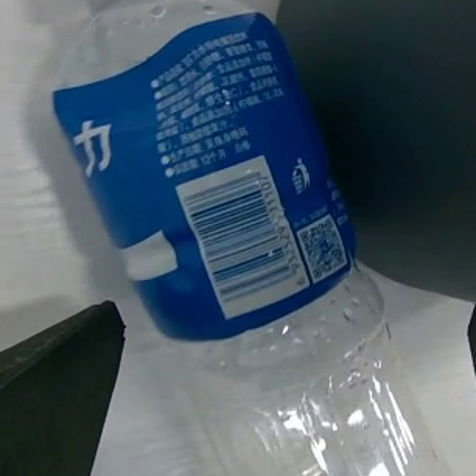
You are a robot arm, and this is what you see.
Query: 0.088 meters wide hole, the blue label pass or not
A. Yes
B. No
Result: A
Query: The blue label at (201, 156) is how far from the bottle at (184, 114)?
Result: 0.010 meters
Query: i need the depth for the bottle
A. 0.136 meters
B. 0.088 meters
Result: A
